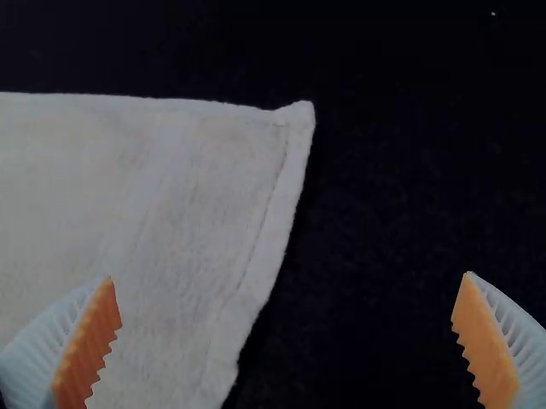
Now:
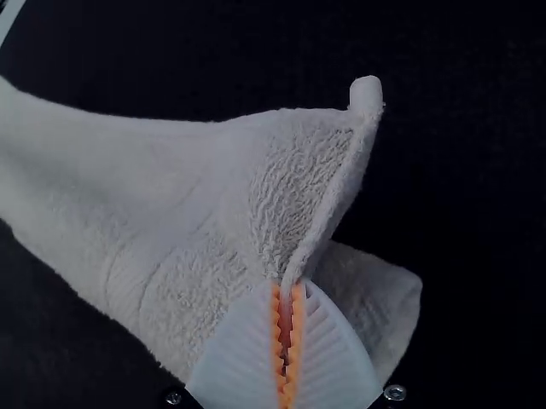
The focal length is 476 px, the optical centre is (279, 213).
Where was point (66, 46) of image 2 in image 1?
out of view
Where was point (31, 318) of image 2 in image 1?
out of view
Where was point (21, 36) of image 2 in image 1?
out of view
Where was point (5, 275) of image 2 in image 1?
out of view
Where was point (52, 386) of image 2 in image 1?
out of view
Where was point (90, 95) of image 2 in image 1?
out of view
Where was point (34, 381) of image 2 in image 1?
out of view
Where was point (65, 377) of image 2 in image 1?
out of view
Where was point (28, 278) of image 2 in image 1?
out of view
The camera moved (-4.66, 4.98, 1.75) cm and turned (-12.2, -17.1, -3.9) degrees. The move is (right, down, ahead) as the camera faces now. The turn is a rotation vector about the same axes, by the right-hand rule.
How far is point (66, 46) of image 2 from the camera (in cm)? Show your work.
Same point in image 1: out of view, so can't triangulate
Estimated depth: about 37.8 cm
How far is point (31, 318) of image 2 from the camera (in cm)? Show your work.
Same point in image 1: out of view, so can't triangulate
Estimated depth: about 30.4 cm
